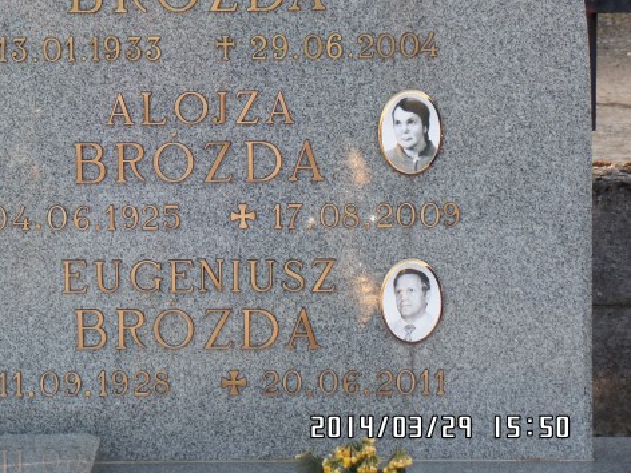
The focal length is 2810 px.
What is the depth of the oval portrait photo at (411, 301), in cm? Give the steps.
Edge pixels: (412, 258), (412, 343)
Actual size: about 10.6 cm
Apparent size = 343 - 258 = 85 px
Depth = focal length * actual size / apparent size = 2810 * 10.6 / 85 = 350.4 cm
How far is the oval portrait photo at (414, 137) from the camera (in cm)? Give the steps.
Edge pixels: (409, 89), (409, 175)
Actual size: about 10.6 cm
Apparent size = 175 - 89 = 86 px
Depth = focal length * actual size / apparent size = 2810 * 10.6 / 86 = 346.3 cm
